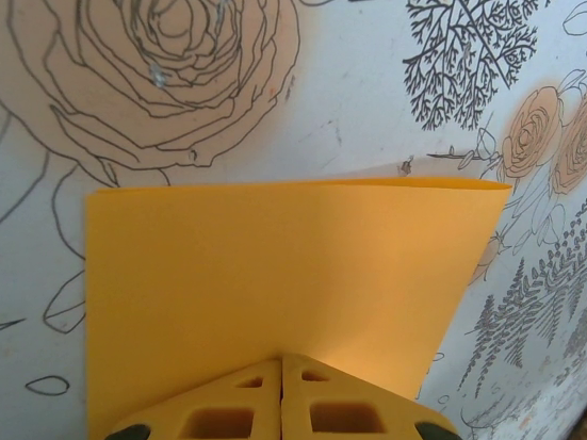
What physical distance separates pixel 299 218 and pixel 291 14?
0.109ft

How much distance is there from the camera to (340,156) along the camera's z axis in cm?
7.7

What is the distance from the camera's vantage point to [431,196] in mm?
95

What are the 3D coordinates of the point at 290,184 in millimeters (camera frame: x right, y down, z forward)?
(-1, -6, 72)

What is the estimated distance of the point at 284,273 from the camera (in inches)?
3.11

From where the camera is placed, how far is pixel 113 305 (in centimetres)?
6.1

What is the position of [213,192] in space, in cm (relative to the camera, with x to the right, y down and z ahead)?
(-1.2, -0.4, 6.3)

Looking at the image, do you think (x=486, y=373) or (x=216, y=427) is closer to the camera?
(x=216, y=427)

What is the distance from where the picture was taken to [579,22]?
110mm

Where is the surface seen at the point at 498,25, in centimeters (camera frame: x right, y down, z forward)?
(4.3, -4.1, 9.0)

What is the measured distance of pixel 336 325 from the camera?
9.5 centimetres

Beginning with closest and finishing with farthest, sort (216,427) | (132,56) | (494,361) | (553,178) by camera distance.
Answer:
(132,56)
(216,427)
(553,178)
(494,361)

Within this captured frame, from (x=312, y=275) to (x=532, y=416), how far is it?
0.294m

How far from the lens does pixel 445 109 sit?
0.091 meters

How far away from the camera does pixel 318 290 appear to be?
3.39 inches

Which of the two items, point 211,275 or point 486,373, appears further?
point 486,373

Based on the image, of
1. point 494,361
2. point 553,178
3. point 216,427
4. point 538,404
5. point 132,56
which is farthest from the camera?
point 538,404

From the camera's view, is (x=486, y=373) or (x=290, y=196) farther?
(x=486, y=373)

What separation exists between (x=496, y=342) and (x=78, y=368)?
0.169 meters

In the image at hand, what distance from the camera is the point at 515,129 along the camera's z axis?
113mm

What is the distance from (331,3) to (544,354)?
0.247 meters
